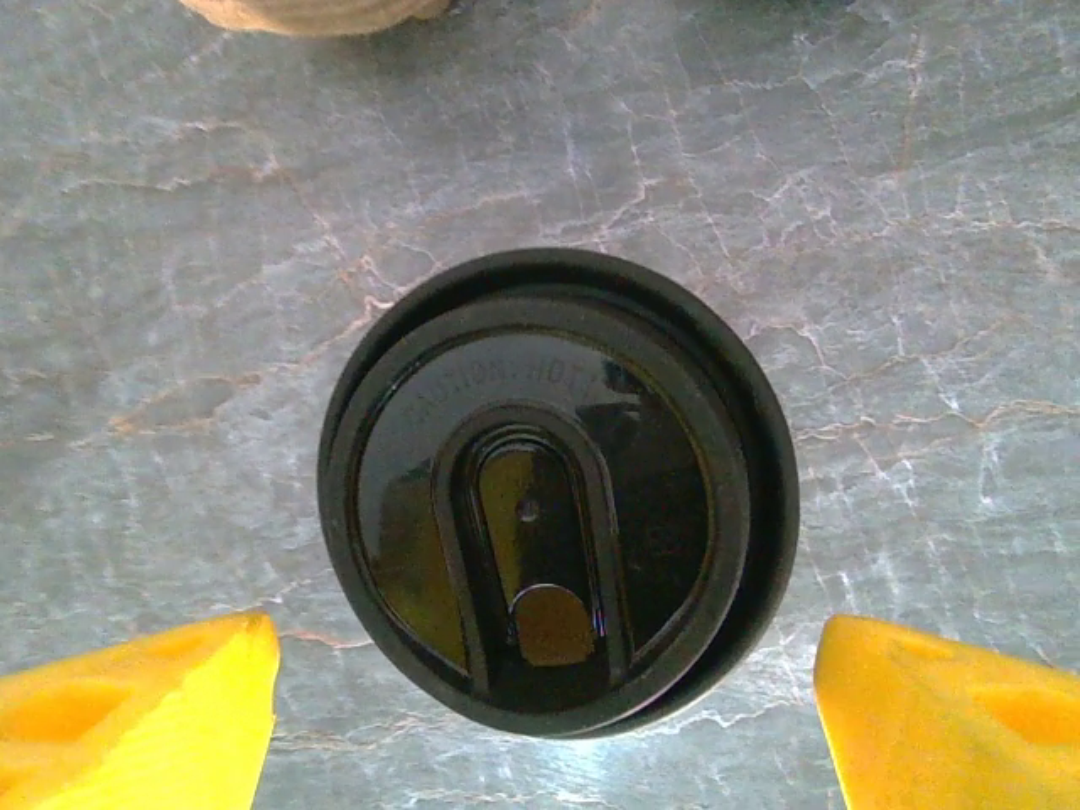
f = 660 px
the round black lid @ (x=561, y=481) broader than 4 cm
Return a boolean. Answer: True
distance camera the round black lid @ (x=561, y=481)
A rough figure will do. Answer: The round black lid @ (x=561, y=481) sits about 10 cm away.
